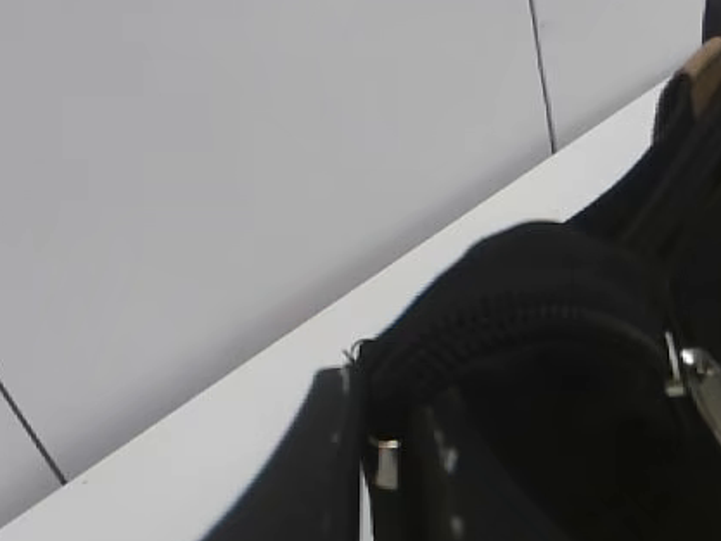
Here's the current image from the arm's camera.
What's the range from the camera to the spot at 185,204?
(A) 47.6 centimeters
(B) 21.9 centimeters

A

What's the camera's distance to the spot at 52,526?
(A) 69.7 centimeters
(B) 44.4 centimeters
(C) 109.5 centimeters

B

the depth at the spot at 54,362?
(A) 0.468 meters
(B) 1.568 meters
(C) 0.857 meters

A

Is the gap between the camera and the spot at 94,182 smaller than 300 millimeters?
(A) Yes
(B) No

B

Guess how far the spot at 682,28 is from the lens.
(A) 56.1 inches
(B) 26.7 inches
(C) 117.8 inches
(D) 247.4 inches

B

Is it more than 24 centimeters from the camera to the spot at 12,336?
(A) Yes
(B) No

A

